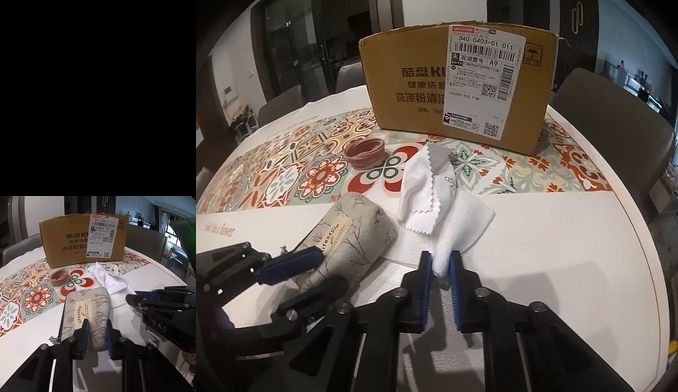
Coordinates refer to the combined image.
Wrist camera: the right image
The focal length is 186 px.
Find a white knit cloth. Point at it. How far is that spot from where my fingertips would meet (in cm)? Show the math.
Where the fingertips would meet: pixel (441, 259), depth ≈ 12.9 cm
White knit cloth: pixel (461, 223), depth ≈ 13.5 cm
Forward = object depth - fingertip depth = 13.5 - 12.9 = 0.6 cm
Right of the fingertips ≈ 1.5 cm
Down from the fingertips ≈ -2.5 cm
Distance = √(forward² + right² + down²) = √(0.6² + 1.5² + (-2.5)²) = 3.0 cm
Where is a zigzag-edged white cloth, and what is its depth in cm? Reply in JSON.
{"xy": [419, 193], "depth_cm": 14.5}
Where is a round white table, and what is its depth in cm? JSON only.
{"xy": [558, 241], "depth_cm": 12.9}
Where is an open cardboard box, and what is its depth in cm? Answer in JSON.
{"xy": [407, 90], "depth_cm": 19.0}
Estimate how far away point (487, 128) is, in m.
0.19
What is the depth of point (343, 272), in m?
0.10
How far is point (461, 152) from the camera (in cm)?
20.7
